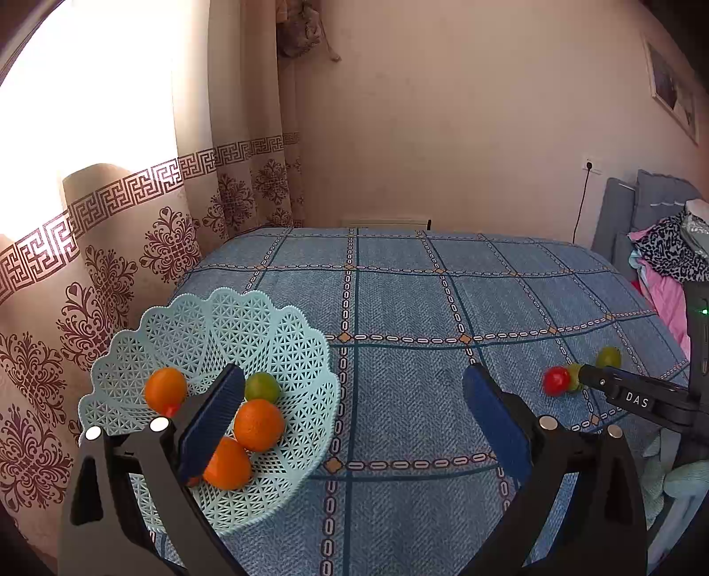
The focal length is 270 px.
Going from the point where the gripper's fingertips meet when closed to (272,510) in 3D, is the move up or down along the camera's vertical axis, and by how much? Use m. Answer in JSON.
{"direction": "down", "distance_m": 0.071}

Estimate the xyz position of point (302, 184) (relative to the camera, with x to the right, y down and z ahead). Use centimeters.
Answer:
(-21.9, -48.3, 115.6)

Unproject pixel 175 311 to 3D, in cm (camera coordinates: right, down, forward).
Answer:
(-17.4, 2.0, 23.0)

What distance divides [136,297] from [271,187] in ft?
1.779

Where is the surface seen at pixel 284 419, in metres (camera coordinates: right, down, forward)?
(-0.052, 0.099, 0.191)

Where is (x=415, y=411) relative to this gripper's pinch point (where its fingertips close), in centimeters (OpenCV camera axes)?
(5.3, 6.3, 7.4)

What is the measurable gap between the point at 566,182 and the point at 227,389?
5.308 ft

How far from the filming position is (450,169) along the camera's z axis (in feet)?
3.553

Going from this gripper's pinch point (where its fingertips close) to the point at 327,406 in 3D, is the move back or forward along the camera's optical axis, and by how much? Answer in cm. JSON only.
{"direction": "forward", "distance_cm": 3.3}

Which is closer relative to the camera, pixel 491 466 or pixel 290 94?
pixel 491 466

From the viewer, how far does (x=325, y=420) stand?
15.7 cm

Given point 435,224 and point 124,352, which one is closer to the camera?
point 124,352

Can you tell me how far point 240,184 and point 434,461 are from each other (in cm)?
65.6

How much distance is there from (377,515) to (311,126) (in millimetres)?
1231

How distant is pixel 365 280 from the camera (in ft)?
1.144

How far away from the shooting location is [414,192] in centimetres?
115.7

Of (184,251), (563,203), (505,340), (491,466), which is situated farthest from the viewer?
(563,203)

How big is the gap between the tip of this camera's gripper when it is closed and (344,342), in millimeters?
138

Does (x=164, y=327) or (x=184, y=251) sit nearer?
(x=164, y=327)

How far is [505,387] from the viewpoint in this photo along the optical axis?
218 mm

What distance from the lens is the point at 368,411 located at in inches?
8.08

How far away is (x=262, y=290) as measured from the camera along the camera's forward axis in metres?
0.330

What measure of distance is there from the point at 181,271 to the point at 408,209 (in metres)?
1.042

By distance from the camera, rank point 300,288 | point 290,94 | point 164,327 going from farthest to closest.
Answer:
1. point 290,94
2. point 300,288
3. point 164,327

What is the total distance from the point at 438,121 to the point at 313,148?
558 mm

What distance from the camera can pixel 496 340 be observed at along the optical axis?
26.5 cm

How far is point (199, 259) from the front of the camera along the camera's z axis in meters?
0.429
